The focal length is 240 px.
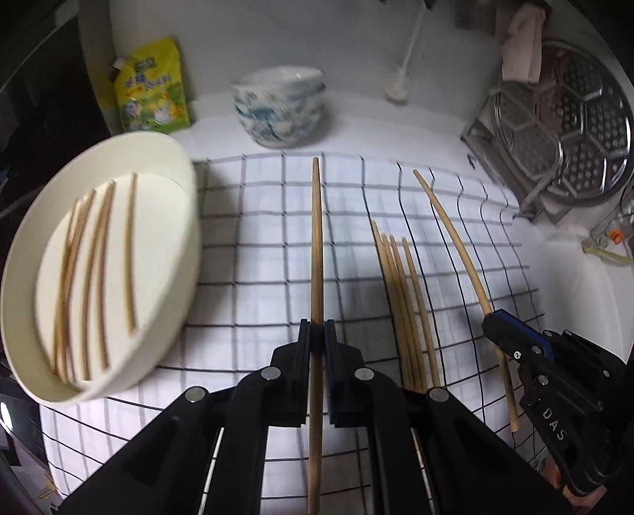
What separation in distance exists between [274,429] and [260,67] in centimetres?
46.1

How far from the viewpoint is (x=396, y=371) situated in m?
0.193

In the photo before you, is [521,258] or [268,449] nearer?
[268,449]

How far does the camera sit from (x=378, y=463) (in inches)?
1.71

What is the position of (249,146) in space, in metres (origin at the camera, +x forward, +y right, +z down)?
(0.305, -0.095, -0.168)

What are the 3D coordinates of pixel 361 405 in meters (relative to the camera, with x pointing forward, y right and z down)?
(0.068, 0.015, 0.045)

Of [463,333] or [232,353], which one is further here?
[463,333]

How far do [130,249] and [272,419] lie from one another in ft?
0.718

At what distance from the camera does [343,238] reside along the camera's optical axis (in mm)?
248

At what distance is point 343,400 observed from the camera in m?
0.070

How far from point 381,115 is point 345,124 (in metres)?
0.082

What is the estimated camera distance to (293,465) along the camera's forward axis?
14.6cm

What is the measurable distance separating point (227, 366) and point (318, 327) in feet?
0.347

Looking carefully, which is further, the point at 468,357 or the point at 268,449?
the point at 468,357

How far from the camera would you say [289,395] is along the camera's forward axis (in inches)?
2.82

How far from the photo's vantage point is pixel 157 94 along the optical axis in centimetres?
25.0

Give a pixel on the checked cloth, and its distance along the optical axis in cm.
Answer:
(258,254), 22.8 cm

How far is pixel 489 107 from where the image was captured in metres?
0.306
